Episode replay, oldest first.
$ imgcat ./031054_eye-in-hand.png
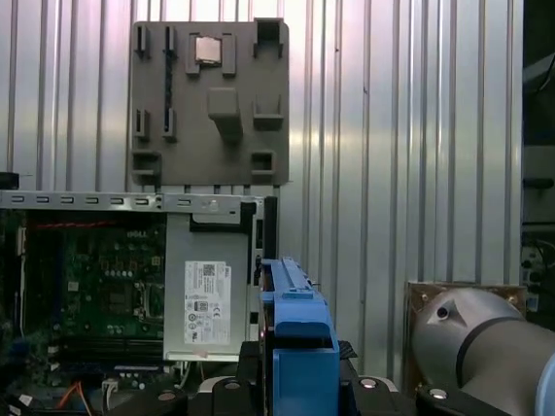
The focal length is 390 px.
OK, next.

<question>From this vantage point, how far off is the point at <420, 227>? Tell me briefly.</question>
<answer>Estimated at 53.0 cm.</answer>
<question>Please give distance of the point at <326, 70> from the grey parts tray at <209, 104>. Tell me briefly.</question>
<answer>Around 22.1 cm, point to point.</answer>
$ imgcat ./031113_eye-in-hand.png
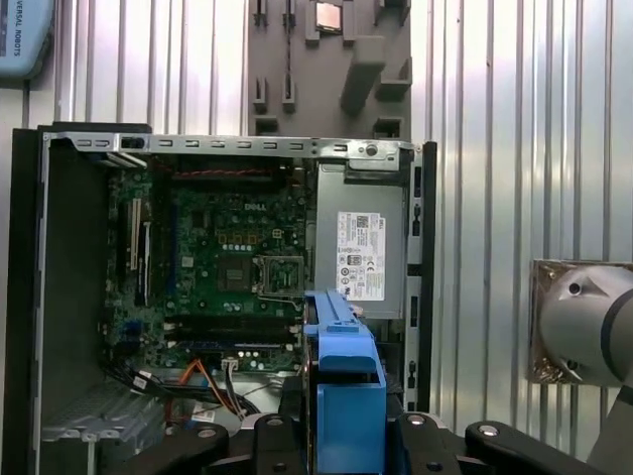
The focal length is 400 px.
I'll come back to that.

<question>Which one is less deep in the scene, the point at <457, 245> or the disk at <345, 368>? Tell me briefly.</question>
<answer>Pretty sure it's the disk at <345, 368>.</answer>
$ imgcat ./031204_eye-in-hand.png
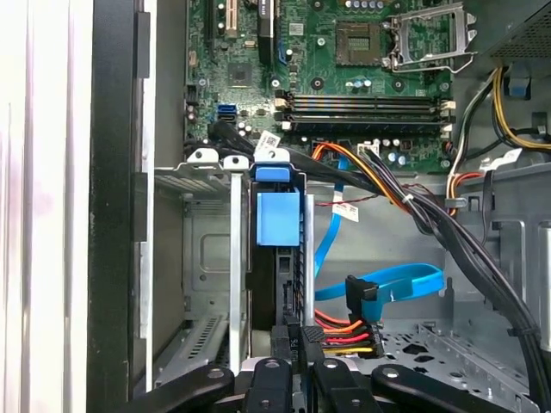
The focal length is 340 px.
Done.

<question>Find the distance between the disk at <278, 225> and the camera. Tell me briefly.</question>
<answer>Somewhere near 16.6 cm.</answer>
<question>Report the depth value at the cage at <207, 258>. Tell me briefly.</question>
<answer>Around 32.1 cm.</answer>
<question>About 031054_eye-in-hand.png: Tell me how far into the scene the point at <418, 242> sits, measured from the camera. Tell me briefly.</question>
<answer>Its depth is about 52.9 cm.</answer>
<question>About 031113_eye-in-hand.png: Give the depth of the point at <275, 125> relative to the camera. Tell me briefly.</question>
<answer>Close to 49.1 cm.</answer>
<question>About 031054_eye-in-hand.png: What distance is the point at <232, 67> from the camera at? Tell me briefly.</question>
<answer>50.6 cm or so.</answer>
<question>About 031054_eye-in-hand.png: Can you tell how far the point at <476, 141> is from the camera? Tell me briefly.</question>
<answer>Roughly 53.5 cm.</answer>
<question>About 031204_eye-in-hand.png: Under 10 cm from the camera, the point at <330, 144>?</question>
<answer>Nope.</answer>
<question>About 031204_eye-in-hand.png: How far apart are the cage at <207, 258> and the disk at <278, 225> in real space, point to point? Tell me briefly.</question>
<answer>Looks like 17.2 cm.</answer>
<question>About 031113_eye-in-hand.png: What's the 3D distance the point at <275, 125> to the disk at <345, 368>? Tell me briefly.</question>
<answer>roughly 41.3 cm</answer>
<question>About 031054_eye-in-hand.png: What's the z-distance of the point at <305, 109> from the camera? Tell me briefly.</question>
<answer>About 52.9 cm from the camera.</answer>
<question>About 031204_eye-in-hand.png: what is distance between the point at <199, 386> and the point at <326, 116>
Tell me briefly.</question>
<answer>My estimate is 26.0 cm.</answer>
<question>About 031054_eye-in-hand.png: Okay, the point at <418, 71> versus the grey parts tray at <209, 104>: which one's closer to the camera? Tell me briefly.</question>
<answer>The grey parts tray at <209, 104>, I think.</answer>
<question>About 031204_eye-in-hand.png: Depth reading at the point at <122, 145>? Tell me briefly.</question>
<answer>That's 15.2 cm.</answer>
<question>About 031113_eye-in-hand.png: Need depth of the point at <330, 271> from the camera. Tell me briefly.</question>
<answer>About 35.3 cm.</answer>
